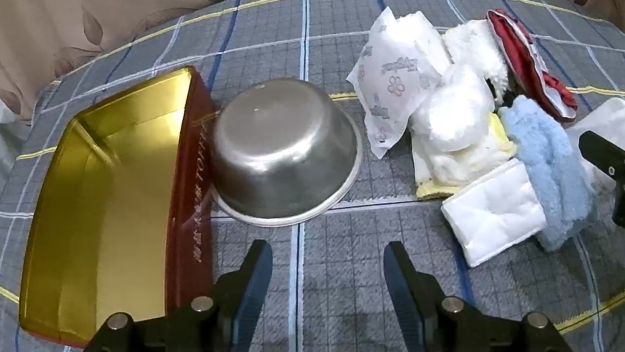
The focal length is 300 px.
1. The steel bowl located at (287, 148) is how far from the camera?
18.3 cm
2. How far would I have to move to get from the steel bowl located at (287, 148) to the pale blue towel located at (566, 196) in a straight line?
18.5 cm
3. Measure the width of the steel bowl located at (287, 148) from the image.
10.9 cm
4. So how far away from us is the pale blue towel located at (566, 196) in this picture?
14.3 cm
